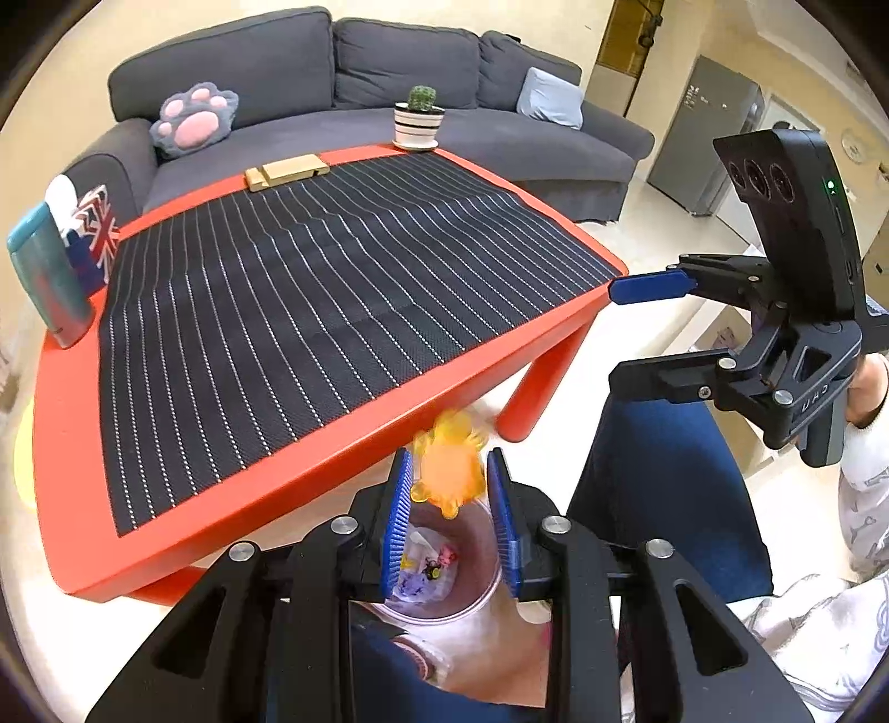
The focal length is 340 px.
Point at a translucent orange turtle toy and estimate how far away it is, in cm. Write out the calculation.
Location: (448, 473)
Endpoints: (443, 516), (452, 410)
Apparent size = √((452 - 443)² + (516 - 410)²) = 106 px
Physical size ≈ 3.9 cm
Depth = focal length × physical size / apparent size = 340 × 3.9 / 106 = 12.5 cm
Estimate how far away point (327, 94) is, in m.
0.851
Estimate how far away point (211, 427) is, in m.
0.191
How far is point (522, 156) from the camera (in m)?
0.944
